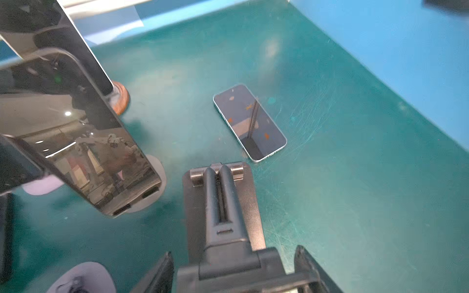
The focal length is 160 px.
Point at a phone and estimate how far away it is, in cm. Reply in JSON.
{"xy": [261, 138], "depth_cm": 28.1}
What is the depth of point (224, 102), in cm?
31.3
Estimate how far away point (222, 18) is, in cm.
42.2
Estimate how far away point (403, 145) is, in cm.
28.4
